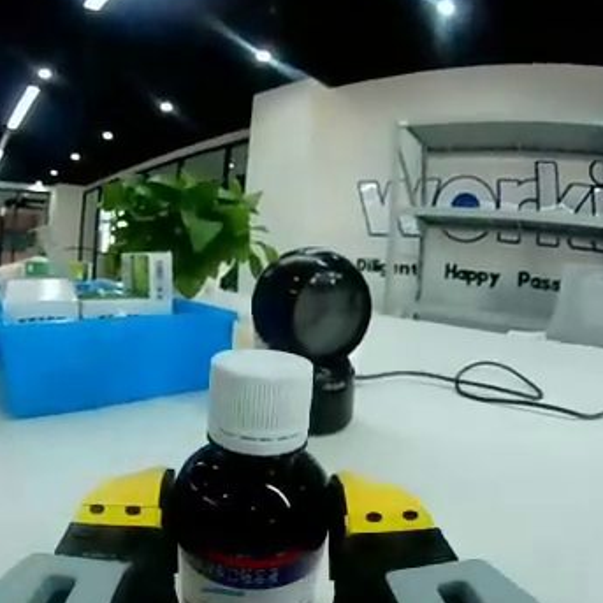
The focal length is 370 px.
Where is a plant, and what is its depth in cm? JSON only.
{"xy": [199, 220], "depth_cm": 58.1}
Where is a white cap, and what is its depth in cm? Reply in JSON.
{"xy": [261, 391], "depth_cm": 8.9}
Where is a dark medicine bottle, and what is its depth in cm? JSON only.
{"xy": [248, 515], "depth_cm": 8.2}
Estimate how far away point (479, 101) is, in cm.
213.3
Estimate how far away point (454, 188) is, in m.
2.305
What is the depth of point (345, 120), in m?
2.859
